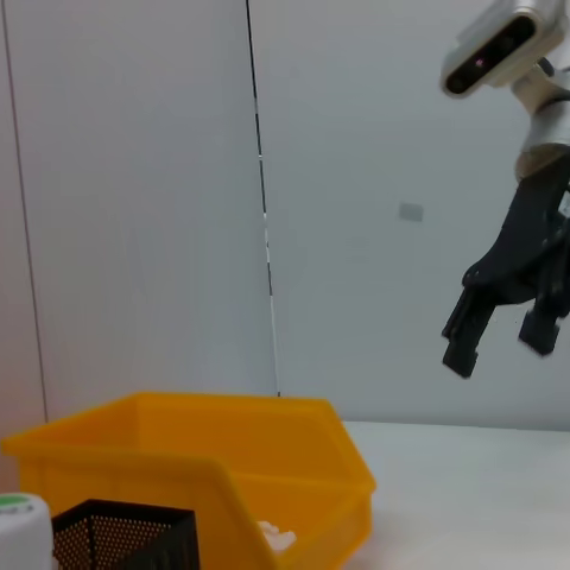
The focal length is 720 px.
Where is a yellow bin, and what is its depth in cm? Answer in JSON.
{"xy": [240, 460], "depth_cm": 55.5}
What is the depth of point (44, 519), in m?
0.194
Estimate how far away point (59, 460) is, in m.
0.469
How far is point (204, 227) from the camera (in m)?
0.804
